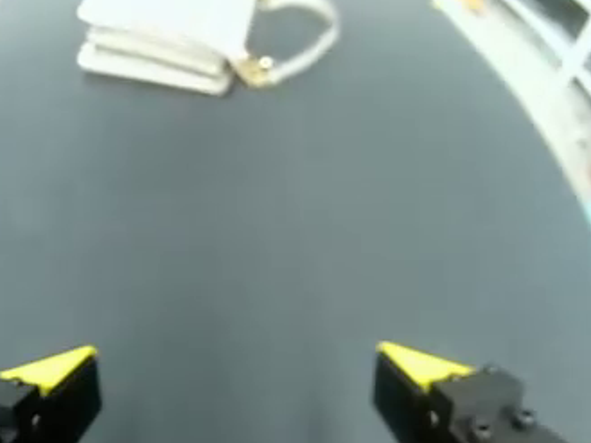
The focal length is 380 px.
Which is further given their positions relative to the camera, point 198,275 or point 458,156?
point 458,156

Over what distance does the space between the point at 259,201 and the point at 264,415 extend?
0.455 feet

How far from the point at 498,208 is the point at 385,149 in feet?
0.381

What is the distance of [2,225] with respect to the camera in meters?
0.208

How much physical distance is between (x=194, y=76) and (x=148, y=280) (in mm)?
179

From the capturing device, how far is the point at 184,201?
9.77 inches

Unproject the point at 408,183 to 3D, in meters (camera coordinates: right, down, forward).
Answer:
(0.091, -0.029, 0.296)

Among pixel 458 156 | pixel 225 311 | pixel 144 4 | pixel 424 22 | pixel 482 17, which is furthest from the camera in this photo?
pixel 482 17

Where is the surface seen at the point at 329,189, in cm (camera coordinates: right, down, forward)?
(2.5, -2.3, 27.7)

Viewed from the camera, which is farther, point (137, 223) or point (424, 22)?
point (424, 22)

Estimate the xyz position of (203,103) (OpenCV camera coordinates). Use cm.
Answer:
(-7.4, -9.8, 29.9)

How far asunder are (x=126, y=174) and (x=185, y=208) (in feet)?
0.173

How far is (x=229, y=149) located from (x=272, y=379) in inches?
6.52

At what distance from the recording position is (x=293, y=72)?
342mm

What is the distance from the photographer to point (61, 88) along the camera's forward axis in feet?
0.924

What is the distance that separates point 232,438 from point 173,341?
0.212 feet

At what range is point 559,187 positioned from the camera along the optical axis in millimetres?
345

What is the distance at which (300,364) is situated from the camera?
20.9cm

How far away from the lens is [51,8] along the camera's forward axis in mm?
353

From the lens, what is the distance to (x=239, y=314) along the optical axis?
217 mm

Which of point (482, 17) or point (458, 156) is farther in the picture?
point (482, 17)

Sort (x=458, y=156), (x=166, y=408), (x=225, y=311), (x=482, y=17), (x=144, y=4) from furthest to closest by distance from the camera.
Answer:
(x=482, y=17), (x=458, y=156), (x=144, y=4), (x=225, y=311), (x=166, y=408)

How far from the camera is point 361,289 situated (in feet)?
0.792
